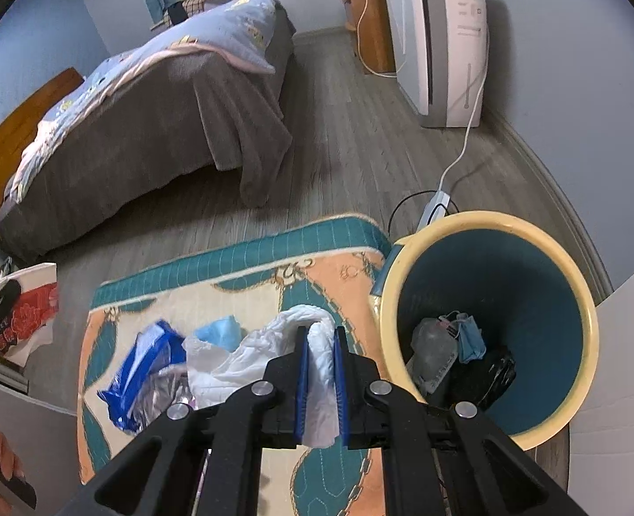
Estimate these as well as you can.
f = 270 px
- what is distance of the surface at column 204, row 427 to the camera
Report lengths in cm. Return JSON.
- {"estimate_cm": 6.3}
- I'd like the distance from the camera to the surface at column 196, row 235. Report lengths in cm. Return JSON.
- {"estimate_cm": 75.6}
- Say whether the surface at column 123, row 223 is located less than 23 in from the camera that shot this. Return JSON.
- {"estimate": false}
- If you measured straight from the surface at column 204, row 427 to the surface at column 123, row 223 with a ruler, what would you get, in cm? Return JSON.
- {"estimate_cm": 117.9}
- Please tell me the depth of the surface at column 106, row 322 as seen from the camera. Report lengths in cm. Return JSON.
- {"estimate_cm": 35.2}
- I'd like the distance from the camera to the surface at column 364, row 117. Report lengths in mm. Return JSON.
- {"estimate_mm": 926}
